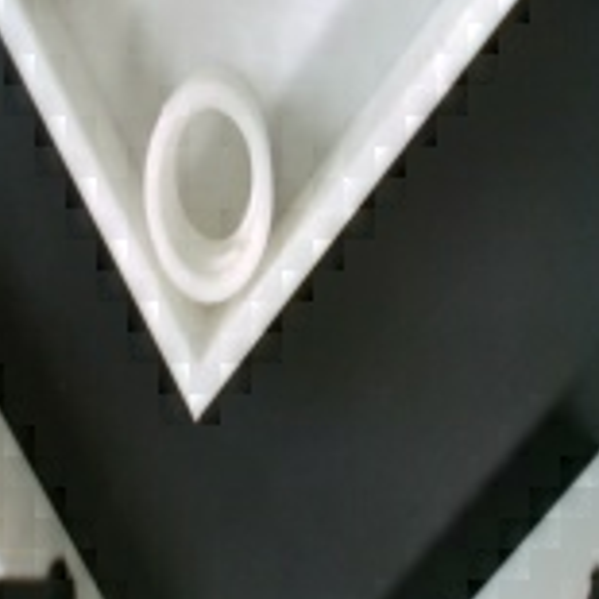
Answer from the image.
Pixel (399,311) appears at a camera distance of 19 cm.
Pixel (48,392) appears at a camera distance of 19 cm.
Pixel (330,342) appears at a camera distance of 19 cm.
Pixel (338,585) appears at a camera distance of 21 cm.
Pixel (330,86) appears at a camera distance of 18 cm.
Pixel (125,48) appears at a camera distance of 17 cm.
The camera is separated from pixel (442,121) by 19 cm.
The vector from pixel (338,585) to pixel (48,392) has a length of 10 cm.
